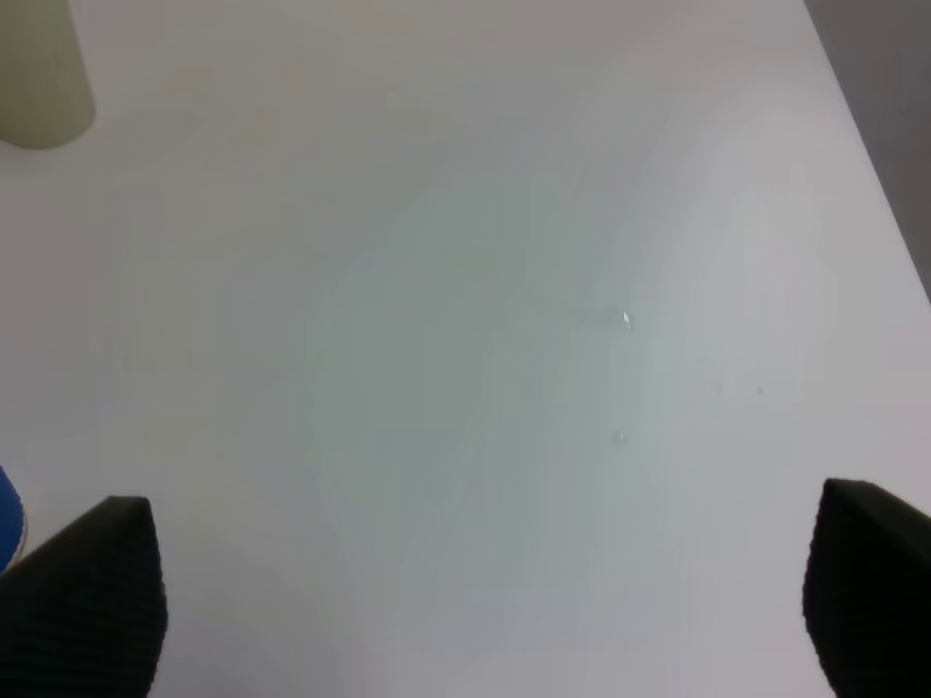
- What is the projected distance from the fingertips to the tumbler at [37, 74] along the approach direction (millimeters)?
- Around 358 millimeters to go.
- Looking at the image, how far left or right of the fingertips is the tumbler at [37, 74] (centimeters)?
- Something like 20.1 centimeters to the left.
